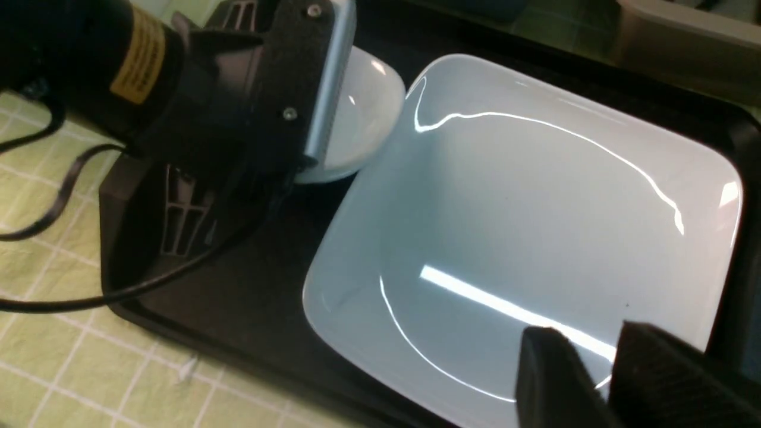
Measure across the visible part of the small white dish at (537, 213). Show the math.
Physical size ≈ 25.1 cm
Edges: (347, 194), (708, 335)
Size in the image = sqrt((708 - 347)^2 + (335 - 194)^2) = 388 px
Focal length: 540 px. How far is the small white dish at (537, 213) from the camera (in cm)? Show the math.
Depth = focal length * physical size / size in the image = 540 * 25.1 / 388 = 34.9 cm
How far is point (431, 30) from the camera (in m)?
0.439
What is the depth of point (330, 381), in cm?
34.1
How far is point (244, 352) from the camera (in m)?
0.348
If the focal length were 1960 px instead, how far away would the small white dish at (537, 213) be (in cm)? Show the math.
Depth = focal length * physical size / size in the image = 1960 * 25.1 / 388 = 126.8 cm
